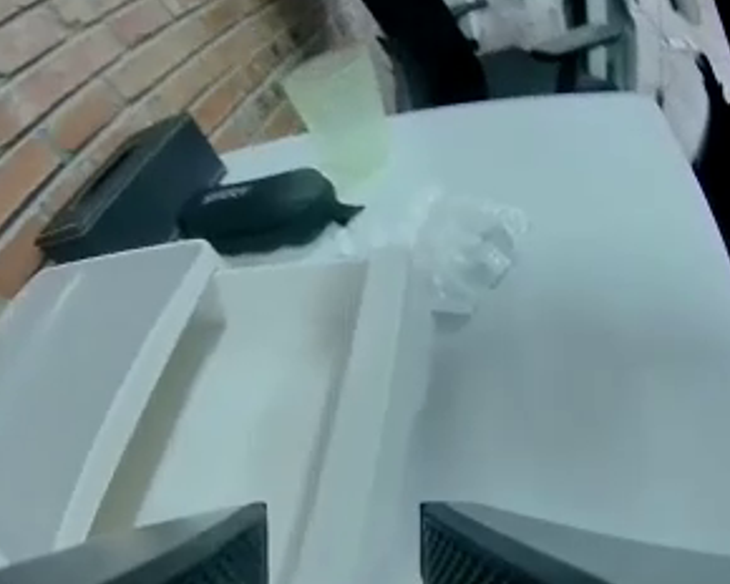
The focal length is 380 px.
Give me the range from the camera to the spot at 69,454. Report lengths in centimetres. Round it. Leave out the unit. 14
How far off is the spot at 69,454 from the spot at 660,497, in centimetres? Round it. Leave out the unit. 26
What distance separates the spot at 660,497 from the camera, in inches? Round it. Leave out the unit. 5
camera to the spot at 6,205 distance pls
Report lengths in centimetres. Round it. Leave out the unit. 30
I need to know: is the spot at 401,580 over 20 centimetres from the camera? No.
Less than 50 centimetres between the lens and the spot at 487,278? Yes.
